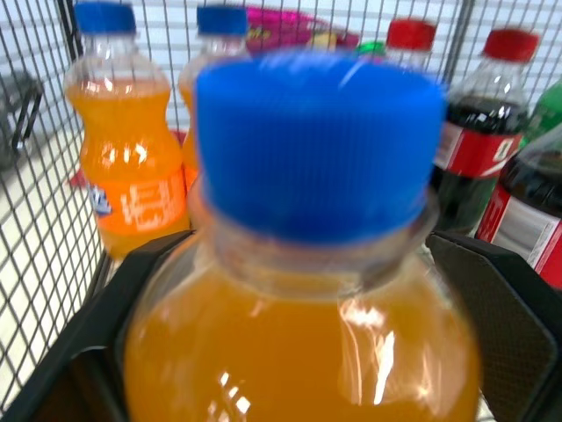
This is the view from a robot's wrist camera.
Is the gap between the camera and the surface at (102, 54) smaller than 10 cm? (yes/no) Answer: no
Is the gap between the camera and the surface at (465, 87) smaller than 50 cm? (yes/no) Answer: yes
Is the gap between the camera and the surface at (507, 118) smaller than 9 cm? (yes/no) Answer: no
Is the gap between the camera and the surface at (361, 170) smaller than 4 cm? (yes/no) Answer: no
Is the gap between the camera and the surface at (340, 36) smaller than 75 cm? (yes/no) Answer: yes
